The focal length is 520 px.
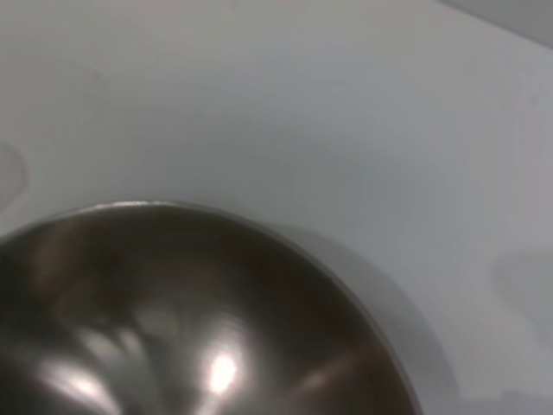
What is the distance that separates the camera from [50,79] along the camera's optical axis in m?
0.340

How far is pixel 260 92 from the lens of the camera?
0.319m

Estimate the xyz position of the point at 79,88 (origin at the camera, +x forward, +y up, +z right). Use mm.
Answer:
(335, 76, -129)

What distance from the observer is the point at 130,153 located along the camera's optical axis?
0.316m

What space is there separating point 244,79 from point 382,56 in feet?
0.277

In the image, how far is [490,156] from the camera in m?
0.276

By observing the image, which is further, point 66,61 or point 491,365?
point 66,61

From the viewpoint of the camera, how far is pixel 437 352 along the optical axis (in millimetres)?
254

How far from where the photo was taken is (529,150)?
272 mm

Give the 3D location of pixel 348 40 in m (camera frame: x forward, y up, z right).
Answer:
(0.319, 0.102, 0.040)

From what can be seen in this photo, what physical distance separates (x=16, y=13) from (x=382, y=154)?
0.266 meters

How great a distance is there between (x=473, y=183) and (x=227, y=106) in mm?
149

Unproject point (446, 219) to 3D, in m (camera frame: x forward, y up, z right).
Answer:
(0.271, -0.005, 0.085)

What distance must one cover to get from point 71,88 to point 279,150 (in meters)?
0.143

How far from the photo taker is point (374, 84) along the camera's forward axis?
0.308 metres

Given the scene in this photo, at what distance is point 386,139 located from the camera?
0.967 feet

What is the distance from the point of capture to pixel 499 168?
27.3cm

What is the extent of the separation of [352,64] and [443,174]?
8.8 centimetres

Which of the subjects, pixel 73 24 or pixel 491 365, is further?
pixel 73 24

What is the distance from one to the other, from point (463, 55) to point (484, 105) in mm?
33
